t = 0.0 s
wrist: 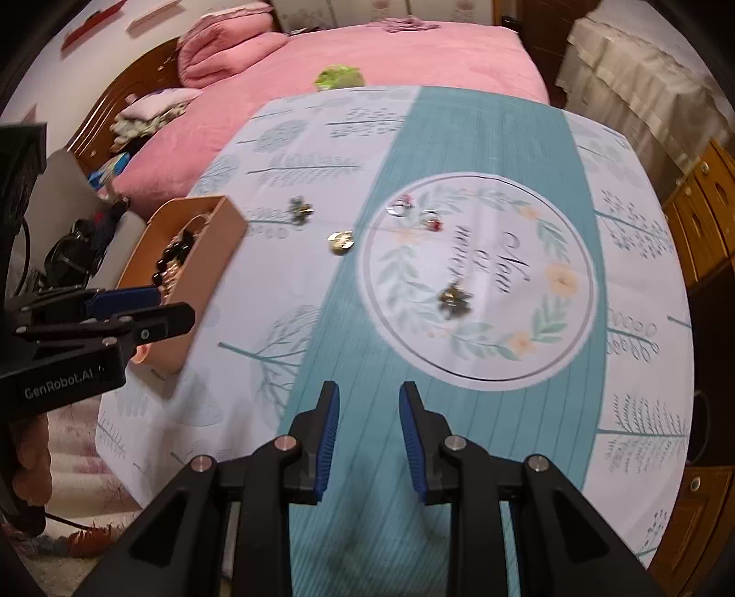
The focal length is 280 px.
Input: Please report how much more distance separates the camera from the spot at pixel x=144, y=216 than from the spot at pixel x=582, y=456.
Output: 26.2 inches
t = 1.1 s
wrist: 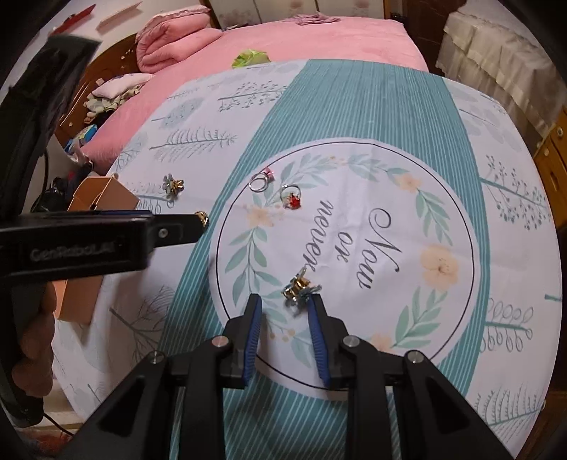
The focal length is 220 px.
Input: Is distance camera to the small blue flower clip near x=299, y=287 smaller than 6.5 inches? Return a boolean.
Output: true
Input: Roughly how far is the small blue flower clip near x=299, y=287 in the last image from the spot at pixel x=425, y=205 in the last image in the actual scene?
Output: 4.4 inches
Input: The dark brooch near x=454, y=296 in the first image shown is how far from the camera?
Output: 7.4 inches
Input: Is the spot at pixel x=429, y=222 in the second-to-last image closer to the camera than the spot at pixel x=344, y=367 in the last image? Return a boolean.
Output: false
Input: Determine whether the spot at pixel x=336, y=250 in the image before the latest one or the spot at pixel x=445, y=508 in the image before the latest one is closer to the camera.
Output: the spot at pixel x=445, y=508 in the image before the latest one
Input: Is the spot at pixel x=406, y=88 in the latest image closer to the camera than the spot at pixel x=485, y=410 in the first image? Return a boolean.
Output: false
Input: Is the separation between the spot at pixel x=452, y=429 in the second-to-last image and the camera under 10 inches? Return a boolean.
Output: true
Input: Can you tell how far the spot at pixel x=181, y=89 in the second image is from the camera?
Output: 13.5 inches
